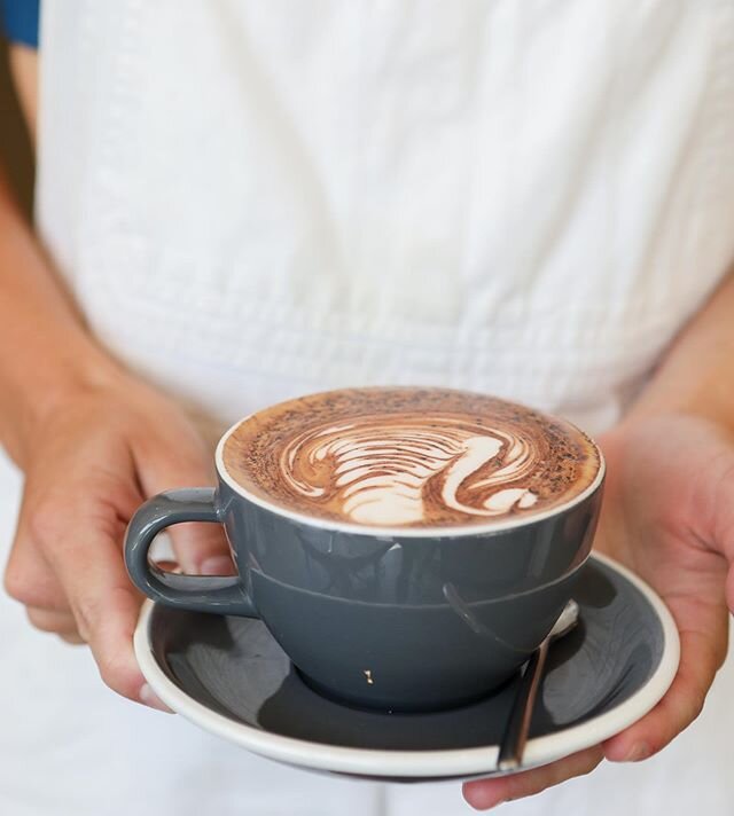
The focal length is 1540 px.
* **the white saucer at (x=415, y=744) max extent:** 148 mm
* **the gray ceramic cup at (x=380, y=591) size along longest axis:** 121 mm
